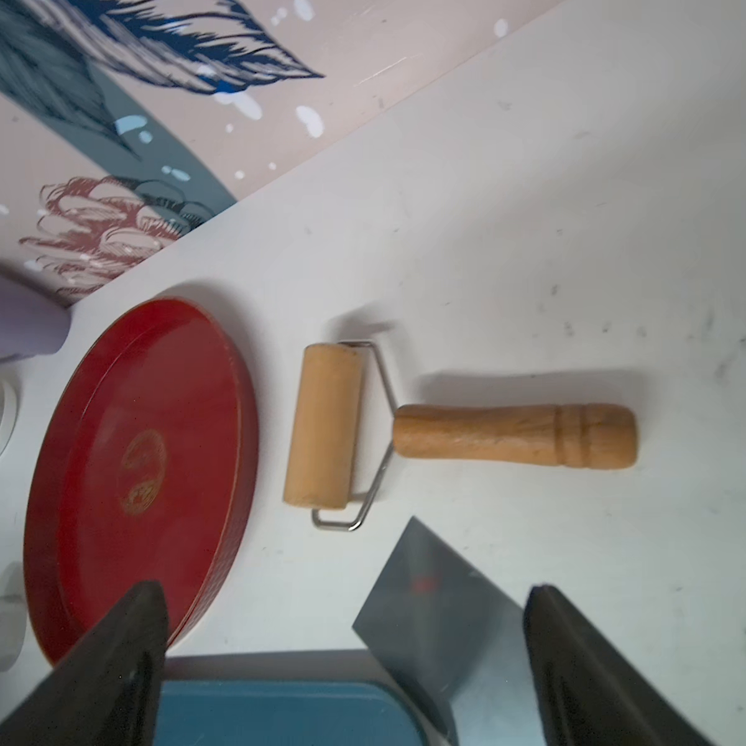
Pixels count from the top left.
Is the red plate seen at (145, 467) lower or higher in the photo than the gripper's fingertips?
The red plate seen at (145, 467) is higher in the photo.
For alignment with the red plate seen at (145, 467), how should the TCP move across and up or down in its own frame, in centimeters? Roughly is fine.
Move 20 centimeters left and 16 centimeters down.
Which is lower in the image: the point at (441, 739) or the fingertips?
In the image, the point at (441, 739) appears lower than the fingertips.
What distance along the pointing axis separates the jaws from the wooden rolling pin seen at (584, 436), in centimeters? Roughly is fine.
About 9 centimeters.
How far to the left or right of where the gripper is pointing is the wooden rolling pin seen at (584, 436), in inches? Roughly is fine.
4 inches right, roughly.
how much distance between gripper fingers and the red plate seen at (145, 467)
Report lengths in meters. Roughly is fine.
I'd put it at 0.35 meters.
